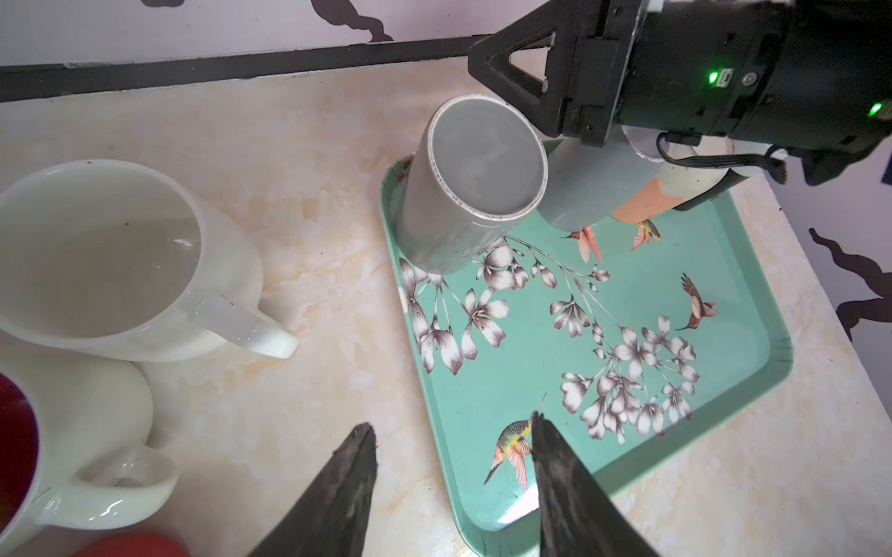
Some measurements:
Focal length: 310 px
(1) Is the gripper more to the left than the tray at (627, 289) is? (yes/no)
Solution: Yes
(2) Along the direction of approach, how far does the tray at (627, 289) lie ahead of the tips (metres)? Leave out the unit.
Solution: 0.226
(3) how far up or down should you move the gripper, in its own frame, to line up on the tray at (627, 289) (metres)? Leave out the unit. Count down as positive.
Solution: 0.083
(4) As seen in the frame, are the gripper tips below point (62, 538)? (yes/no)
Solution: No
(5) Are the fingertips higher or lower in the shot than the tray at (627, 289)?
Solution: Lower
